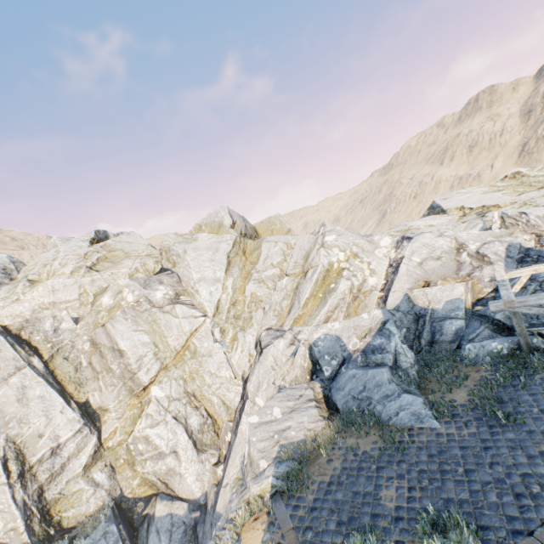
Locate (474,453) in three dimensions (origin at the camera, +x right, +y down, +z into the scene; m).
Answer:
(4.90, 4.39, 6.57)

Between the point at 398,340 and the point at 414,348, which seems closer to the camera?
the point at 398,340

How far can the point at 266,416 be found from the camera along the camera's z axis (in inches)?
404

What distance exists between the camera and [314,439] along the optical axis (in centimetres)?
905

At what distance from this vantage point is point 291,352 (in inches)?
560

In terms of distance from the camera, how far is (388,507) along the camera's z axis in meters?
6.10

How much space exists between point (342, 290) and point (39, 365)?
19.9 metres

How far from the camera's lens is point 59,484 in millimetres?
15359

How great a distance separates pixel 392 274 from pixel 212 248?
1327 centimetres

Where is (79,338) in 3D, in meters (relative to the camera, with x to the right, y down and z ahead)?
(-13.88, 4.81, 19.61)

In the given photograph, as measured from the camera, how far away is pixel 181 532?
13898 millimetres

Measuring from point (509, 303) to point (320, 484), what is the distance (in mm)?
6810

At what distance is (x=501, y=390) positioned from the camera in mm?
8211

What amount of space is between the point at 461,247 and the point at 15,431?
27.1 meters

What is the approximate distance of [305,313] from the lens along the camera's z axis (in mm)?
15734

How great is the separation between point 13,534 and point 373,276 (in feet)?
74.7

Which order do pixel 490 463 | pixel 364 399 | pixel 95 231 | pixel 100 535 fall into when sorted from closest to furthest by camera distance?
pixel 490 463, pixel 364 399, pixel 100 535, pixel 95 231

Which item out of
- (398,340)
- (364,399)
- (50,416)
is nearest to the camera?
(364,399)

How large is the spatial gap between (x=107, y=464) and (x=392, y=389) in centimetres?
1762

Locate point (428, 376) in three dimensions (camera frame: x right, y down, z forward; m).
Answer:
(5.88, 3.94, 10.20)

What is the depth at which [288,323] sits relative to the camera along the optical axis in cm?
1561

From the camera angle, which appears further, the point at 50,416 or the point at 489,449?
the point at 50,416

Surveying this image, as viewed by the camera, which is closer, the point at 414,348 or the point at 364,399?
the point at 364,399
